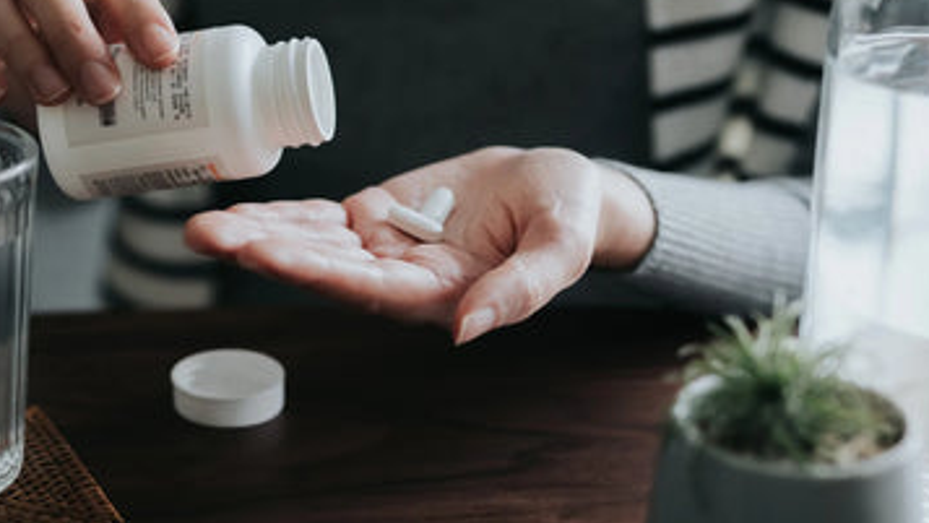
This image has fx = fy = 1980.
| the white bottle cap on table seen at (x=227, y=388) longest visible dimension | 0.039 m |
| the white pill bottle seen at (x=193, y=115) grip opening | 0.051 m |
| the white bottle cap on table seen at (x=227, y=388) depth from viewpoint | 0.699 m |
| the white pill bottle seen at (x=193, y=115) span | 0.100 m |
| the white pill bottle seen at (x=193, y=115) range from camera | 0.672 m |
